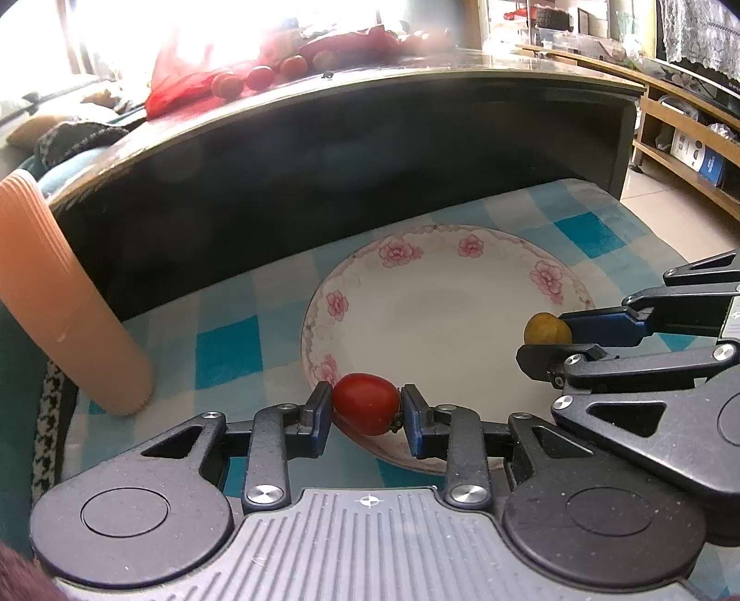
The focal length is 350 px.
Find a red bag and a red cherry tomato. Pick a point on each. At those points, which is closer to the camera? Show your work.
Red bag: at (185, 79), depth ≈ 45.4 cm
Red cherry tomato: at (366, 403), depth ≈ 13.3 cm
Compare the depths: 13.3 < 45.4
Answer: red cherry tomato
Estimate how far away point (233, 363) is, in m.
0.233
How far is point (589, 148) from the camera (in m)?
0.297
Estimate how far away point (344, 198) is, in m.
0.270
